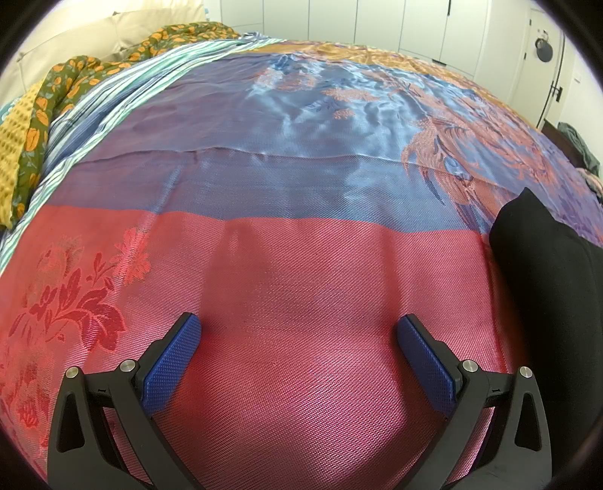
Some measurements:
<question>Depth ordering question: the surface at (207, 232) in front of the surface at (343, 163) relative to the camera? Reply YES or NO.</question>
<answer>YES</answer>
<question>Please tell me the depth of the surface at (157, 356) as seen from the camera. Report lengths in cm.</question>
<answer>6.5</answer>
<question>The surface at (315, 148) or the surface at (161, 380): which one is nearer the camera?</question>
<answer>surface at (161, 380)</answer>
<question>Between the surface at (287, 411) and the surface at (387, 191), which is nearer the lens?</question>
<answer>surface at (287, 411)</answer>
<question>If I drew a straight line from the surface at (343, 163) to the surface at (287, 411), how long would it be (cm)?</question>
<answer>16.4</answer>
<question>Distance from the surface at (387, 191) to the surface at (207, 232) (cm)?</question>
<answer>12.1</answer>
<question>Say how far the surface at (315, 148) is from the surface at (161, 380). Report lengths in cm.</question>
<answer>18.5</answer>
